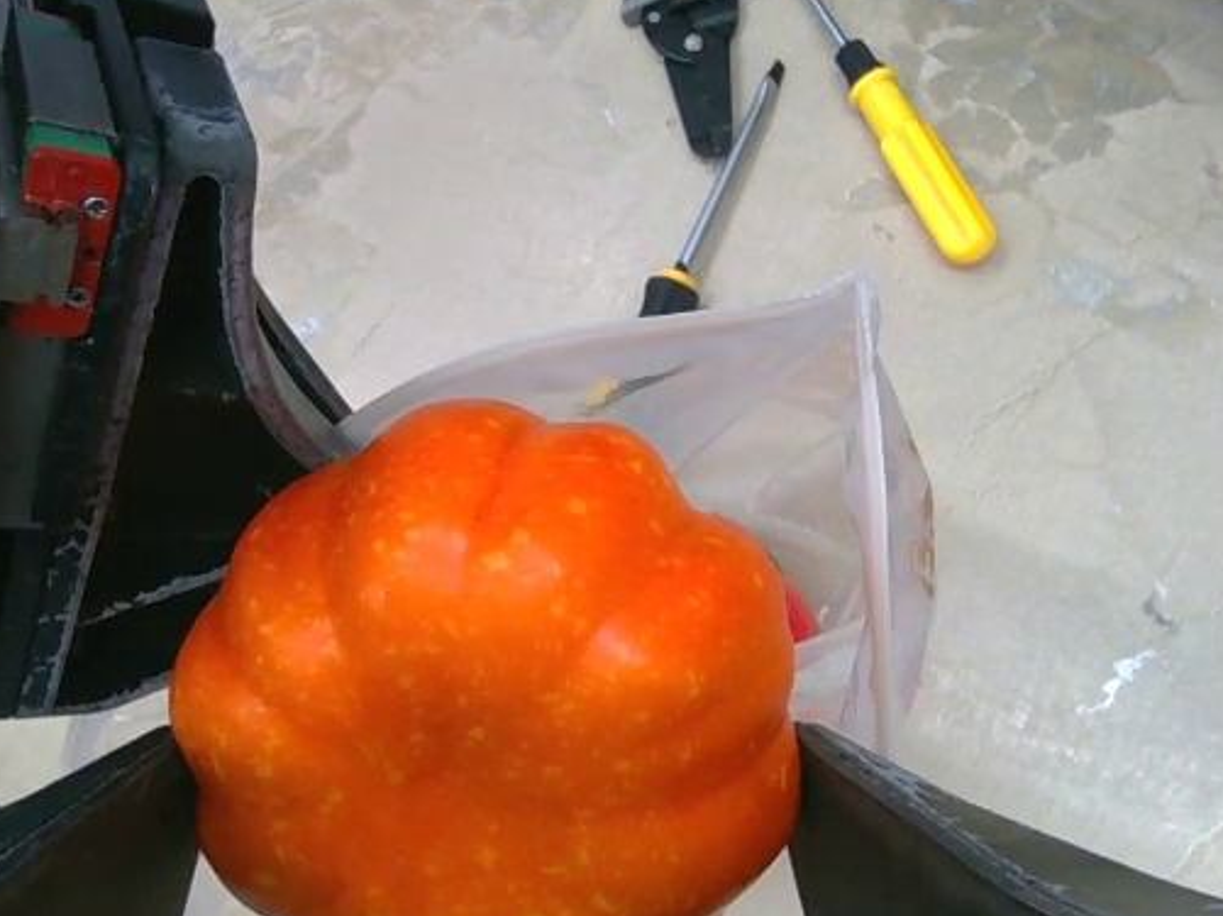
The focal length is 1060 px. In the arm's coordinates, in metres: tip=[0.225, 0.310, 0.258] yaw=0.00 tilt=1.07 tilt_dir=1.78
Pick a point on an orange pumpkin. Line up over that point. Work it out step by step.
Orange pumpkin: at (484, 670)
Spot straight below the gripper: (490, 748)
Error right in the picture ≈ 0.015 m
Error up in the picture ≈ 0.005 m
Picture right, in the arm's axes = (cos(yaw), sin(yaw)) = (cos(0.00), sin(0.00)) = (1.000, 0.000)
Picture up, in the arm's axes = (-sin(yaw), cos(yaw)) = (0.000, 1.000)
Move = error right * picture right + error up * picture up = 0.015 * (1.000, 0.000) + 0.005 * (0.000, 1.000) = (0.015, 0.005) m
Target = tip + move = (0.225, 0.310) + (0.015, 0.005) = (0.240, 0.315) m
Distance to move = sqrt(0.015^2 + 0.005^2) = 0.016 m
Lined up already (within 0.02 m)? 0.016 < 0.02, so yes
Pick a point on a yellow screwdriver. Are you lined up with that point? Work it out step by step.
Yellow screwdriver: at (923, 167)
Spot straight below the gripper: (490, 748)
Error right in the picture ≈ 0.084 m
Error up in the picture ≈ 0.210 m
Picture right, in the arm's axes = (cos(yaw), sin(yaw)) = (cos(0.00), sin(0.00)) = (1.000, 0.000)
Picture up, in the arm's axes = (-sin(yaw), cos(yaw)) = (0.000, 1.000)
Move = error right * picture right + error up * picture up = 0.084 * (1.000, 0.000) + 0.210 * (0.000, 1.000) = (0.084, 0.210) m
Target = tip + move = (0.225, 0.310) + (0.084, 0.210) = (0.309, 0.520) m
Distance to move = sqrt(0.084^2 + 0.210^2) = 0.226 m
Lined up (within 0.02 m)? 0.226 >= 0.02, so no
